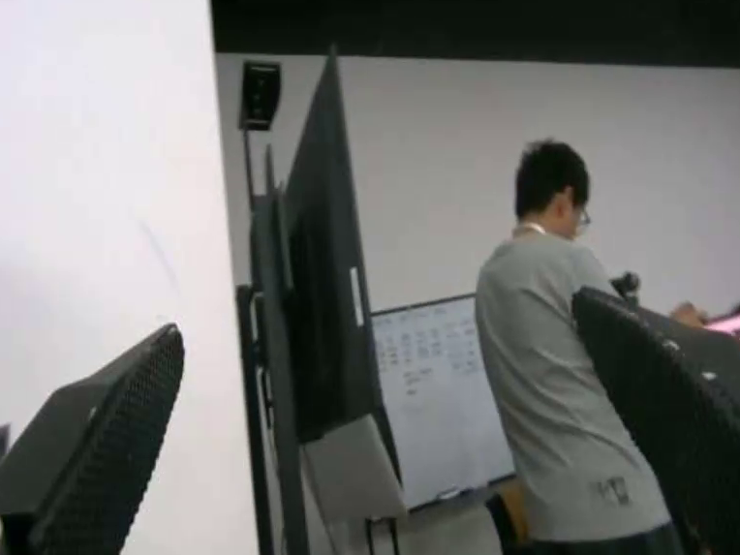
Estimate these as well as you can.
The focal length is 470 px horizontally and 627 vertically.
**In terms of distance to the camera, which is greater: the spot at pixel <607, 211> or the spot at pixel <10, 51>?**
Looking at the spot at pixel <607, 211> and the spot at pixel <10, 51>, the one further back is the spot at pixel <607, 211>.

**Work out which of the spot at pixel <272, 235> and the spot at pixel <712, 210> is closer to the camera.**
Weighing the spot at pixel <272, 235> against the spot at pixel <712, 210> for camera distance, the nearer is the spot at pixel <272, 235>.

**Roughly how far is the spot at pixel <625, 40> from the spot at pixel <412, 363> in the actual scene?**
Straight-line distance, the spot at pixel <625, 40> to the spot at pixel <412, 363>: 2.86 m.

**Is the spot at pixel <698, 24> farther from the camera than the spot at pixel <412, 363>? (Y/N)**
Y

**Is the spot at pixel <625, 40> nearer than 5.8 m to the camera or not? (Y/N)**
Y

